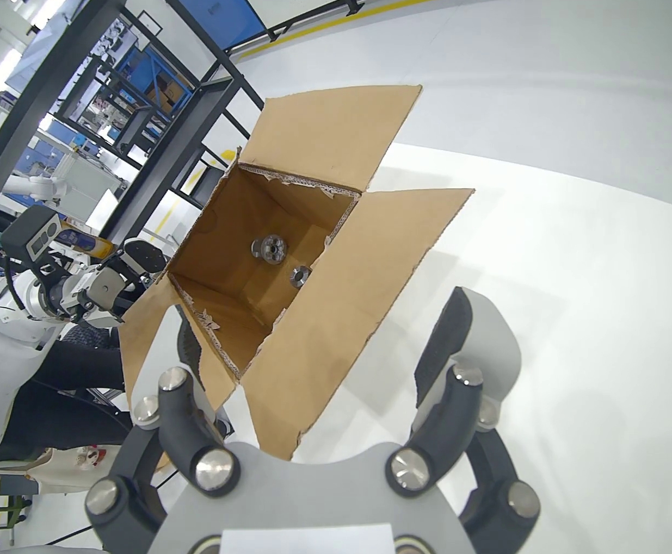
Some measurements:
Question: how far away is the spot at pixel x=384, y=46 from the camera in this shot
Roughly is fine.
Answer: Approximately 180 cm.

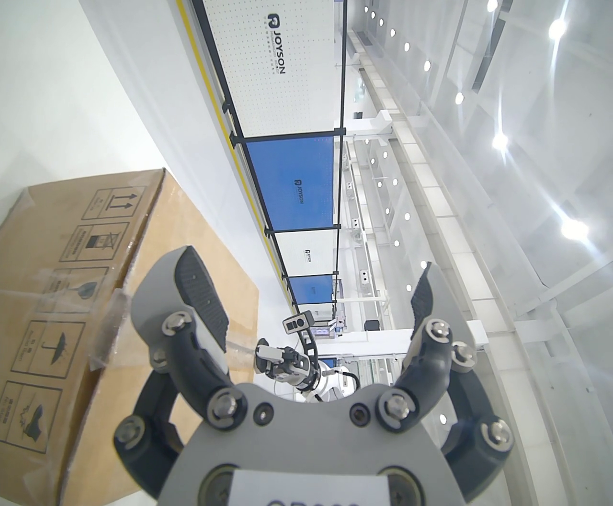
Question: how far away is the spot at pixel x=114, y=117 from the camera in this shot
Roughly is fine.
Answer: Approximately 32 cm.

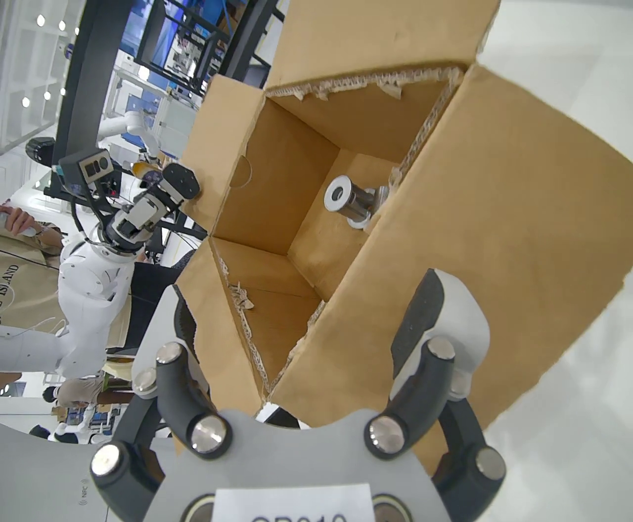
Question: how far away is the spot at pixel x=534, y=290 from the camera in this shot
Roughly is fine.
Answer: Approximately 12 cm.

